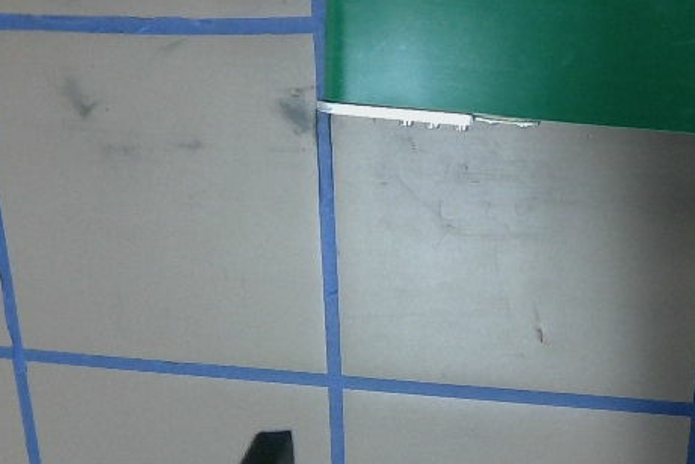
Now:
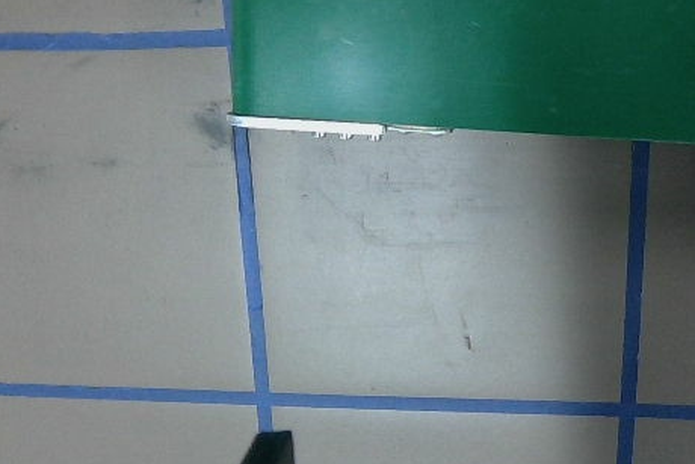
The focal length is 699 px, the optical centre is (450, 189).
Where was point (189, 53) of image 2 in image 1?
[276, 40]
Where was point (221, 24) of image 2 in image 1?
[308, 12]
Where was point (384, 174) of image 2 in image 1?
[463, 164]
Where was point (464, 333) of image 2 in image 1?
[536, 325]
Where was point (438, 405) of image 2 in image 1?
[507, 396]
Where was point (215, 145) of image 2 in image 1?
[298, 131]
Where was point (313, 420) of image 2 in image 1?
[383, 405]
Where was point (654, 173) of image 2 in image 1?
out of view
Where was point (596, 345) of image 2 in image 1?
[670, 343]
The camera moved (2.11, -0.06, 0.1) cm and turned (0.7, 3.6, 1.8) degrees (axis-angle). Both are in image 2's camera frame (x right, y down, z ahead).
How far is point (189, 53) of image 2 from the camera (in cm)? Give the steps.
Match in image 1: (276, 40)
Lens distortion: small
With the camera's turn undone = (276, 40) rotated by (-0.7, -3.6, -1.8) degrees = (224, 53)
Disparity in x = 224 − 189 = 35 px
Pixels from centre = 224 − 450 = -226 px
Depth = (focal length × move right − pixels from centre × move ahead) / disparity = (699 × 2.11 − (-226) × 0.1) / 35 = (1474.89 − (-22.6)) / 35 = 1497.49 / 35 = 42.8 cm
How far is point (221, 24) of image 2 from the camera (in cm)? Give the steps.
Match in image 1: (308, 12)
Lens distortion: small
With the camera's turn undone = (308, 12) rotated by (-0.7, -3.6, -1.8) degrees = (257, 24)
Disparity in x = 257 − 221 = 36 px
Pixels from centre = 257 − 450 = -193 px
Depth = (focal length × move right − pixels from centre × move ahead) / disparity = (699 × 2.11 − (-193) × 0.1) / 36 = (1474.89 − (-19.3)) / 36 = 1494.19 / 36 = 41.5 cm
